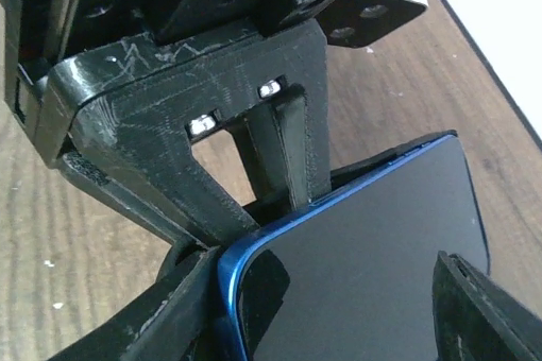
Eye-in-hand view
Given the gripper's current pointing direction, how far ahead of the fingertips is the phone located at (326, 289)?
0.6 cm more.

